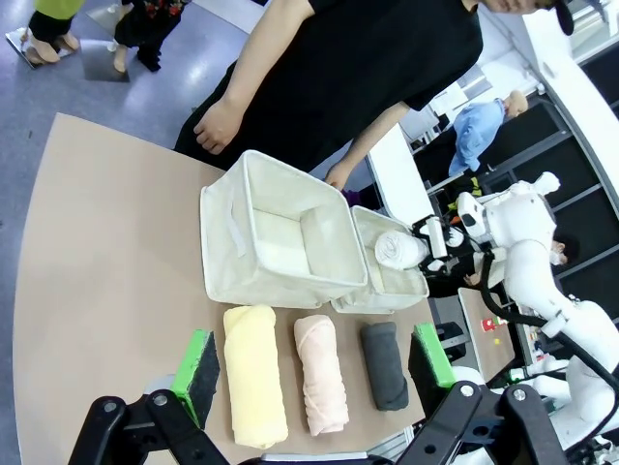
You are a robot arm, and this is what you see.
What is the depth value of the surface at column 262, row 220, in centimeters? 70.9 centimeters
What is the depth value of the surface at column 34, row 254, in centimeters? 35.3 centimeters
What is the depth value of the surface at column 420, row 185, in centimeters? 178.2 centimeters
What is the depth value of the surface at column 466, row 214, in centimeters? 62.4 centimeters
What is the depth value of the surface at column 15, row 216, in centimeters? 97.6 centimeters
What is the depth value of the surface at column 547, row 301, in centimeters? 53.1 centimeters
